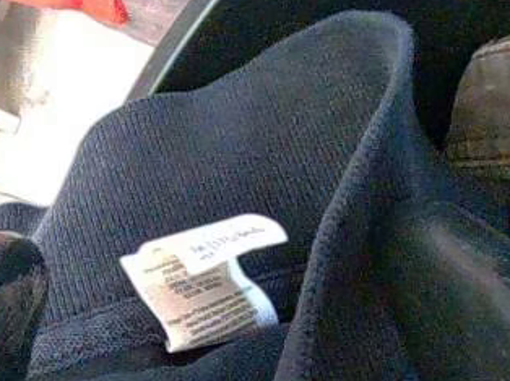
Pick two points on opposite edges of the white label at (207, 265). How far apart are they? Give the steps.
True size ≈ 2.4 cm
Endpoints: (196, 227), (228, 335)
Size in the image = √((228 − 196)² + (335 − 227)²) = 113 px
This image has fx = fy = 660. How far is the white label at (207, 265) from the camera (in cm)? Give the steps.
Distance from the camera = focal length × true size ÷ size in the image = 660 × 2.4 ÷ 113 = 14.0 cm
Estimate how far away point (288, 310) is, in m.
0.14
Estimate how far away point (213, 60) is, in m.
0.20
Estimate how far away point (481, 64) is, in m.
0.22
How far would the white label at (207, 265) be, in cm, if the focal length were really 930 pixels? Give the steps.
Distance from the camera = focal length × true size ÷ size in the image = 930 × 2.4 ÷ 113 = 19.8 cm
